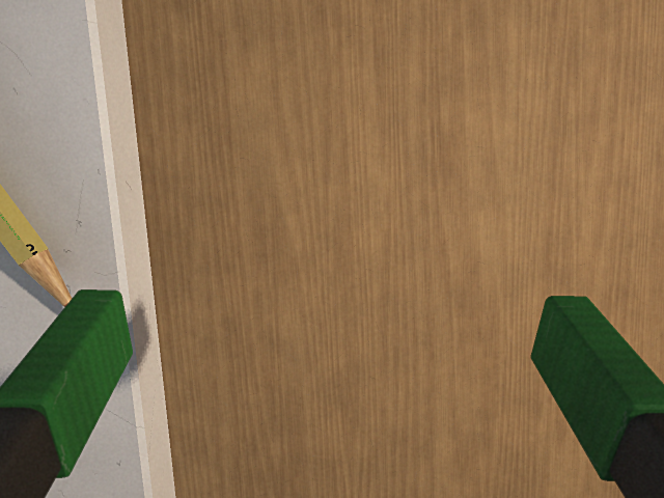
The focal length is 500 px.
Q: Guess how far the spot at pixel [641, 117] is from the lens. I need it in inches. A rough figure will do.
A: Approximately 32 inches
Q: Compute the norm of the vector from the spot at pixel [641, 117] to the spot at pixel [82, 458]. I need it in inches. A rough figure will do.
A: Approximately 36 inches
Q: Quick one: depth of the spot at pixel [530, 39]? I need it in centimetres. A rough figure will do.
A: Approximately 78 centimetres
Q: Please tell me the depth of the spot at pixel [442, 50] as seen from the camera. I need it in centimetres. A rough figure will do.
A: Approximately 78 centimetres
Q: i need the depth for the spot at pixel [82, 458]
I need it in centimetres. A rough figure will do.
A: Approximately 17 centimetres
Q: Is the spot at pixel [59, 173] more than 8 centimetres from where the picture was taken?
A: Yep
